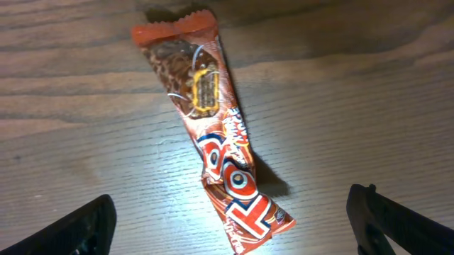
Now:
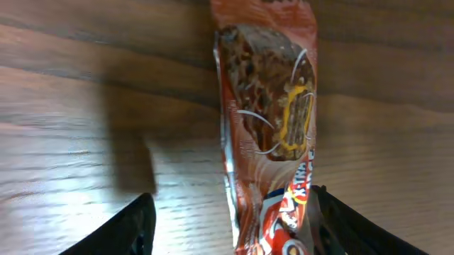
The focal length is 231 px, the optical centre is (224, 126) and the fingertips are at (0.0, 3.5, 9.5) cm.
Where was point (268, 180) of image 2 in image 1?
[195, 132]
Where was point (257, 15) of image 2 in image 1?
[168, 33]
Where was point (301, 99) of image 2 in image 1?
[205, 78]
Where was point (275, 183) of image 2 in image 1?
[199, 133]
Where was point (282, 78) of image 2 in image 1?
[185, 69]
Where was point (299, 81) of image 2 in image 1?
[201, 67]
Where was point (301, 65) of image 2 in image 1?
[200, 56]
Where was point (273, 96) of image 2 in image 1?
[181, 81]
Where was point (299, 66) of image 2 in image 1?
[198, 57]
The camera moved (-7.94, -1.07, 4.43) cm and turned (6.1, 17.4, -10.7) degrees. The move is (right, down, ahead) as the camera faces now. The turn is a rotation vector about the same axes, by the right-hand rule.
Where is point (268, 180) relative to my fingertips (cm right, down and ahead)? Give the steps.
In image 1: (195, 132)
Lens distortion: small
Without the rotation = (195, 132) rotated by (-6.1, -17.4, 10.7) degrees = (115, 145)
Disparity in x = 115 − 268 = -153 px
Pixels from centre = 115 − 224 = -109 px
Depth = (focal length × move right − pixels from centre × move ahead) / disparity = (231 × (-7.94) − (-109) × 4.43) / (-153) = (-1834.14 − (-482.87)) / (-153) = -1351.27 / (-153) = 8.8 cm
Right of the camera = (x − centre x) × depth / focal length = (268 − 224) × 8.8 / 231 = 1.7 cm
Down from the camera = (y − centre y) × depth / focal length = (180 − 126) × 8.8 / 231 = 2.1 cm
From the fingertips = (right, down, depth) − fingertips = (1.7, 2.1, 8.8) − (0.0, 3.5, 9.5) = (1.7, -1.4, -0.7) cm
If I closed now, would that point be between the fingertips? maybe
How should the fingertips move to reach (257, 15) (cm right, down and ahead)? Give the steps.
In image 1: (168, 33)
Lens distortion: small
Without the rotation = (168, 33) rotated by (-6.1, -17.4, 10.7) degrees = (108, 35)
Disparity in x = 108 − 257 = -149 px
Pixels from centre = 108 − 224 = -116 px
Depth = (focal length × move right − pixels from centre × move ahead) / disparity = (231 × (-7.94) − (-116) × 4.43) / (-149) = (-1834.14 − (-513.88)) / (-149) = -1320.26 / (-149) = 8.9 cm
Right of the camera = (x − centre x) × depth / focal length = (257 − 224) × 8.9 / 231 = 1.3 cm
Down from the camera = (y − centre y) × depth / focal length = (15 − 126) × 8.9 / 231 = -4.3 cm
From the fingertips = (right, down, depth) − fingertips = (1.3, -4.3, 8.9) − (0.0, 3.5, 9.5) = (1.3, -7.8, -0.6) cm
If I closed now, would that point be between the fingertips? no
